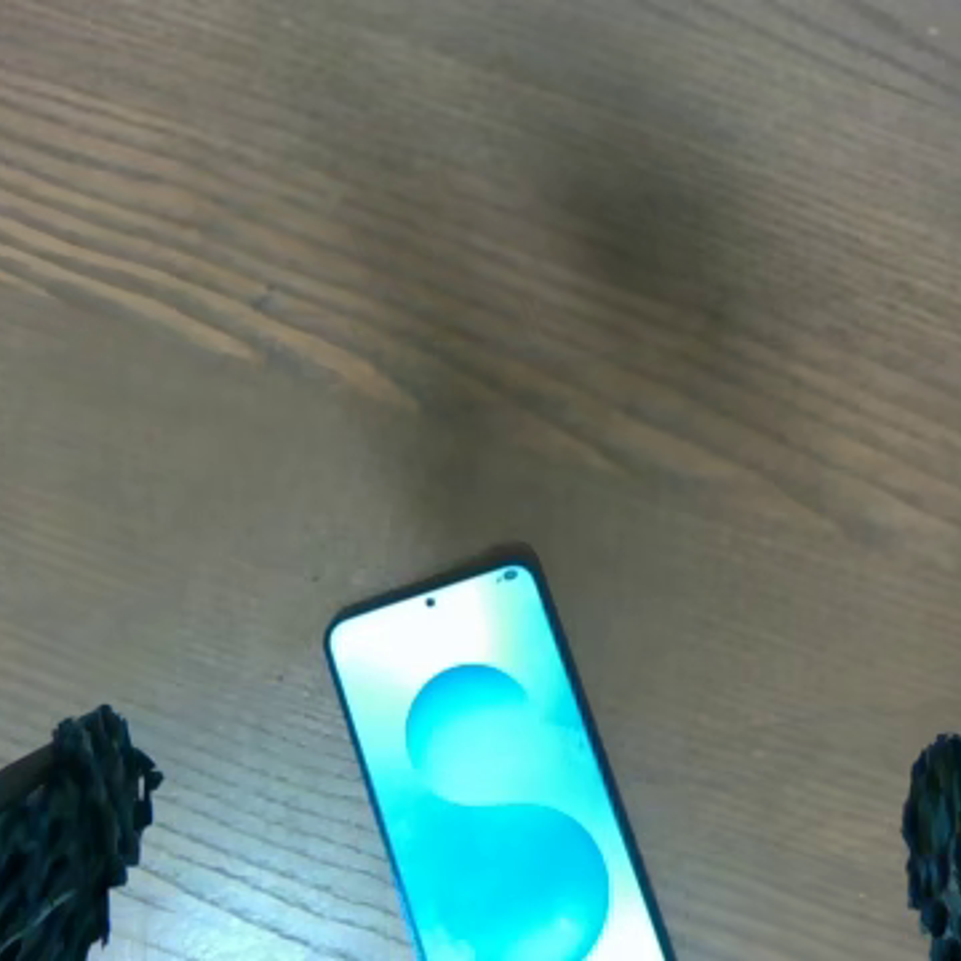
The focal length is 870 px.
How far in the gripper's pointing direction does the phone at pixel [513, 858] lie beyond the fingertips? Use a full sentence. The axial distance from the jaws to the phone at pixel [513, 858] is 0.126 meters.
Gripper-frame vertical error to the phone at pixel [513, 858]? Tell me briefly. Move the gripper 0.159 meters down.
